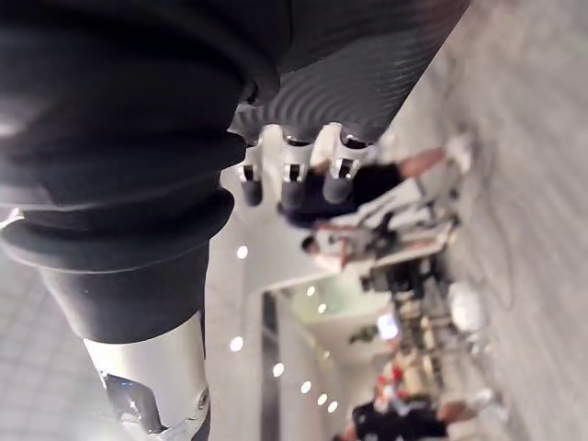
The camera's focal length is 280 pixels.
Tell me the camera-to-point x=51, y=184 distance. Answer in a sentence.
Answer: The z-distance from the camera to point x=51, y=184 is 6.7 cm.
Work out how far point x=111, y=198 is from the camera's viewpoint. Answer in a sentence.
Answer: Measured from the camera, point x=111, y=198 is 7.2 cm away.
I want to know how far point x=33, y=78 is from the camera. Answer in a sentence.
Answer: The distance between the lens and point x=33, y=78 is 5.6 cm.
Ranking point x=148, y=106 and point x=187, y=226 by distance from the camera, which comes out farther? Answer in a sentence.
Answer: Checking point x=148, y=106 against point x=187, y=226, the farther from the camera turns out to be point x=187, y=226.
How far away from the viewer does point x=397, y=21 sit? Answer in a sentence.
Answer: Point x=397, y=21 lies at roughly 18.0 cm from the camera.
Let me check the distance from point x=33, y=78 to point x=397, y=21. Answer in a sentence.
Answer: Measured in 3D, the distance from point x=33, y=78 to point x=397, y=21 is 20.6 cm.
